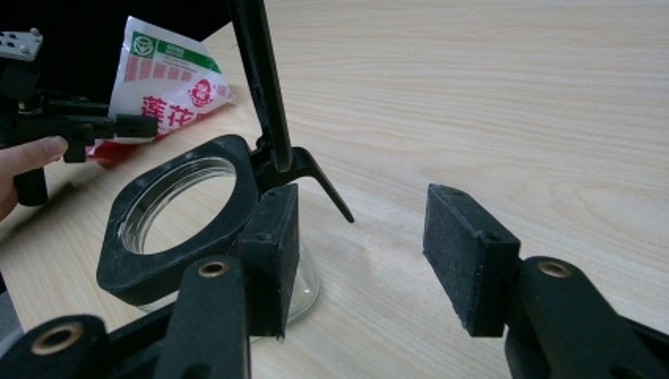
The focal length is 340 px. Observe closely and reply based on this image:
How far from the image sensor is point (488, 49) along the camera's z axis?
0.306 m

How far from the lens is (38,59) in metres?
0.281

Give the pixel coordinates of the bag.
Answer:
(169, 71)

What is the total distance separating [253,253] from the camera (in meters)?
0.071

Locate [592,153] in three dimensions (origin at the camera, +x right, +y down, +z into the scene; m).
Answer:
(0.152, -0.021, 0.200)

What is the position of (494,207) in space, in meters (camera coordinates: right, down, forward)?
(0.092, 0.011, 0.196)

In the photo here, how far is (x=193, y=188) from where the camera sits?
29.9 cm

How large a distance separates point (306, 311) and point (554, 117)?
0.203 m

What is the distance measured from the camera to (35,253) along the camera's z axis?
30.7 centimetres

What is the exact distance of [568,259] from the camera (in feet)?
0.539

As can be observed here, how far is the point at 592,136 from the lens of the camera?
0.685 feet

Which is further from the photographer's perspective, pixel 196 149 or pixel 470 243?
pixel 196 149

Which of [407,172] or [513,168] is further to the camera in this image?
[407,172]

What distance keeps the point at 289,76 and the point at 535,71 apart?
245 millimetres

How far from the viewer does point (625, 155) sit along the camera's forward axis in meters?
0.193

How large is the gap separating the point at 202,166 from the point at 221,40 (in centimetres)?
46.0

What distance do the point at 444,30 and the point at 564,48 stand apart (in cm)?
11.8

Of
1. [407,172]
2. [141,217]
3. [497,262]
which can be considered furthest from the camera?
[407,172]
